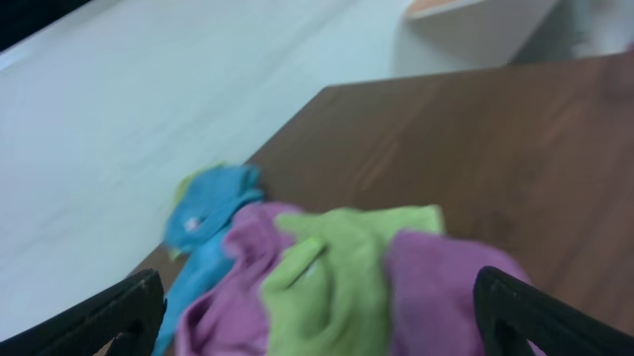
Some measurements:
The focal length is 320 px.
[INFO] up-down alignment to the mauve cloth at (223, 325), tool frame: Down: 8 inches.
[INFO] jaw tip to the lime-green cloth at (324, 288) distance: 8 inches.
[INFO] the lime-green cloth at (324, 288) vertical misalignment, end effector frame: Down: 6 inches.
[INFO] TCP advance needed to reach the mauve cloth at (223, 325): 6 inches.
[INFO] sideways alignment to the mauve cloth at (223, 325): Left: 4 inches.
